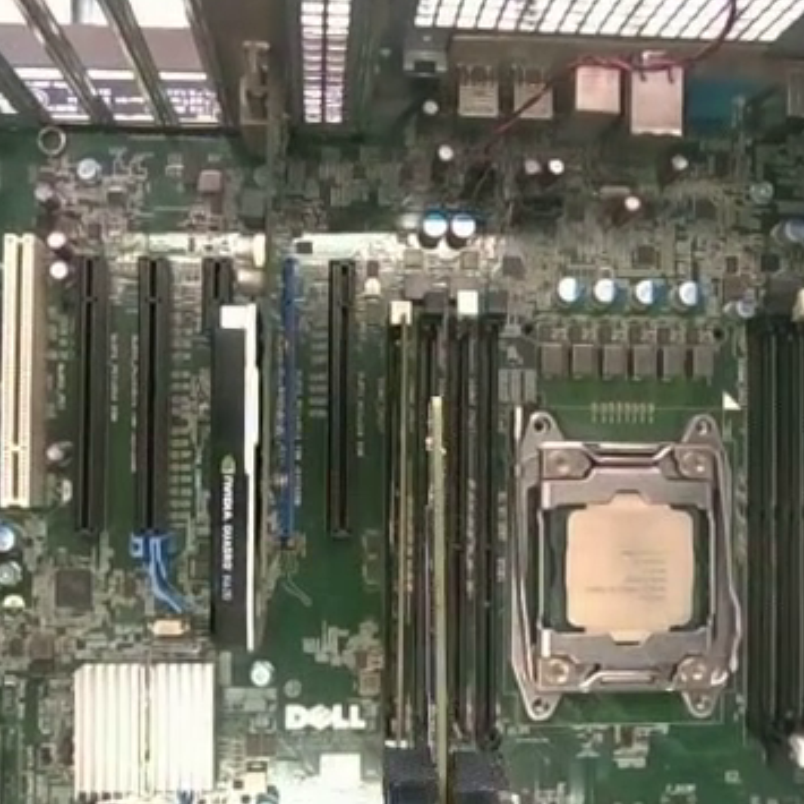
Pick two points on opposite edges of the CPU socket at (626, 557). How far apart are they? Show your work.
Real span ≈ 8.2 cm
Edge pixels: (626, 445), (626, 691)
Apparent span = 691 - 445 = 246 px
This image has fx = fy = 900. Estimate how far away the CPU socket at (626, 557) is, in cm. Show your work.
Distance = focal length × real span / apparent span = 900 × 8.2 / 246 = 30.0 cm
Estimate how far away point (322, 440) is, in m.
0.297
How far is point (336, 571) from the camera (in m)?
0.297
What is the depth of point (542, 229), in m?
0.304
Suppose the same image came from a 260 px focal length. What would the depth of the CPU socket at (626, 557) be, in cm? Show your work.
Distance = focal length × real span / apparent span = 260 × 8.2 / 246 = 8.7 cm
